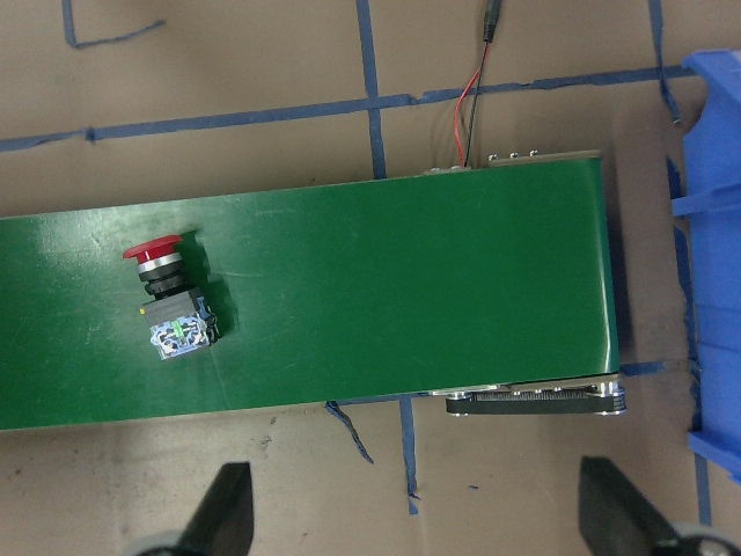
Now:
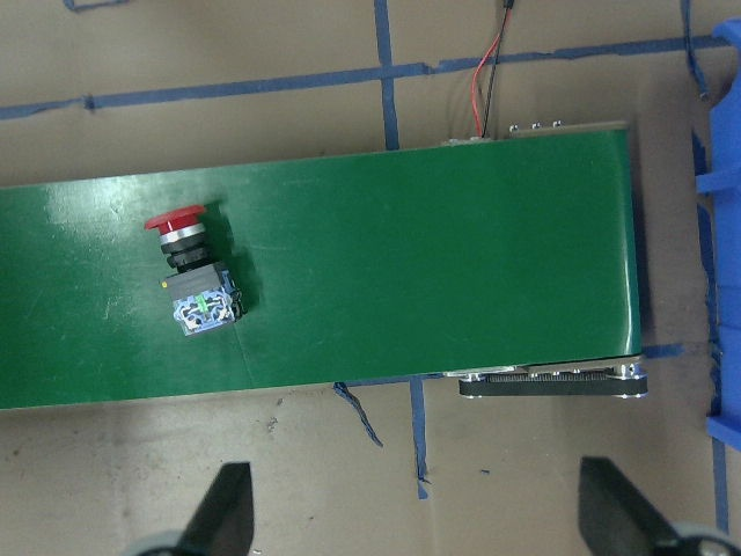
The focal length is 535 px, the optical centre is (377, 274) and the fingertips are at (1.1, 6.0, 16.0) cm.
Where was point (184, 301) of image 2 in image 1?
[161, 327]
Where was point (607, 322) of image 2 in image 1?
[586, 341]
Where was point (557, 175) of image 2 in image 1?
[534, 202]
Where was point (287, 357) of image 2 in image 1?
[260, 379]
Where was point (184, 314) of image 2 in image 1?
[161, 339]
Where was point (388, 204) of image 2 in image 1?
[357, 232]
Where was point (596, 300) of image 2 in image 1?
[575, 320]
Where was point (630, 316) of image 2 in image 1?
[608, 335]
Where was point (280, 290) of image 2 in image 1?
[254, 314]
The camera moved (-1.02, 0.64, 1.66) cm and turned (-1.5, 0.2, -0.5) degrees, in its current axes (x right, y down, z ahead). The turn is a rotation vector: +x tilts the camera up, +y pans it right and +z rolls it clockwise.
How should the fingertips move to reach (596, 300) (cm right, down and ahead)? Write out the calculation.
Match in image 1: (575, 320)
Lens distortion: small
Corrected for the turn = (575, 320) rotated by (1.5, -0.2, 0.5) degrees = (572, 308)
Shift in x = 572 - 596 = -24 px
Pixels from centre = 572 - 377 = 195 px
Depth = (focal length × move right - pixels from centre × move ahead) / shift = (535 × (-1.02) - 195 × 1.66) / (-24) = (-545.7 - 323.7) / (-24) = -869.4 / (-24) = 36.2 cm
Right of the camera = (x - centre x) × depth / focal length = (596 - 377) × 36.2 / 535 = 14.8 cm
Down from the camera = (y - centre y) × depth / focal length = (300 - 274) × 36.2 / 535 = 1.8 cm
Offset = (right, down, depth) - fingertips = (14.8, 1.8, 36.2) - (1.1, 6.0, 16.0) = (13.7, -4.2, 20.2) cm
Would the fingertips close on that exact spot? no
